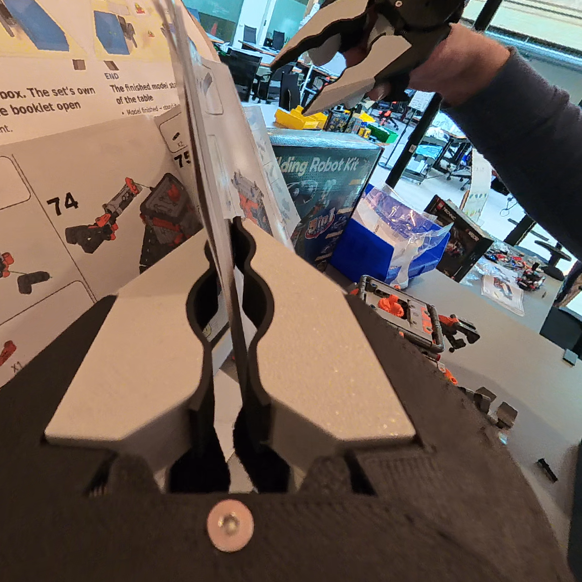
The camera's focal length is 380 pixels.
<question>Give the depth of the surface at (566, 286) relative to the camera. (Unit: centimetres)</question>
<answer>302.6 centimeters</answer>
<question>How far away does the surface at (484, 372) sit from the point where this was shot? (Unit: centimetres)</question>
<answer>63.7 centimeters</answer>
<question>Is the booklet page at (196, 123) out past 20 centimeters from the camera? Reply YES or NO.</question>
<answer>NO</answer>
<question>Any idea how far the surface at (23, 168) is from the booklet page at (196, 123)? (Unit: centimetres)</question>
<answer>9.2 centimeters</answer>
